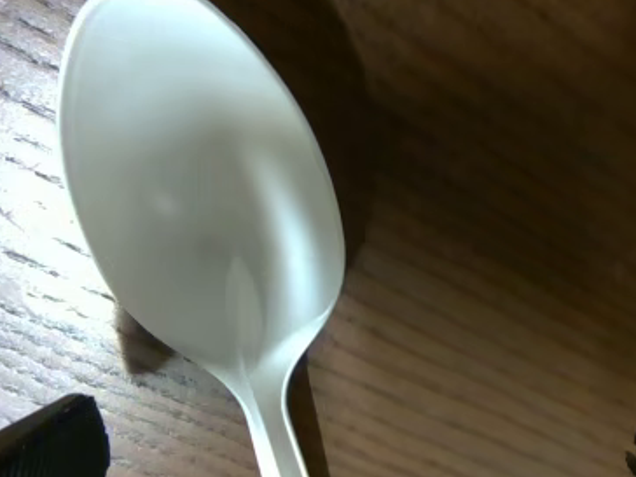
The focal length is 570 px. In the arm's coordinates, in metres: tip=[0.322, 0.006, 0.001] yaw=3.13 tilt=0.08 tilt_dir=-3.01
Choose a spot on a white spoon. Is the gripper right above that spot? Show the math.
White spoon: at (193, 158)
Where the gripper would land: (353, 381)
Offset right in the image ≈ -0.025 m
Offset up in the image ≈ 0.046 m
Image right, in the arm's axes = (cos(yaw), sin(yaw)) = (cos(3.13), sin(3.13)) = (-1.000, 0.012)
Image up, in the arm's axes = (-sin(yaw), cos(yaw)) = (-0.012, -1.000)
Move = offset right × image right + offset up × image up = -0.025 × (-1.000, 0.012) + 0.046 × (-0.012, -1.000) = (0.024, -0.046) m
Target = tip + move = (0.322, 0.006) + (0.024, -0.046) = (0.346, -0.040) m
Distance to move = √(0.024² + (-0.046)²) = 0.052 m
Lined up (within 0.02 m)? 0.052 ≥ 0.02, so no
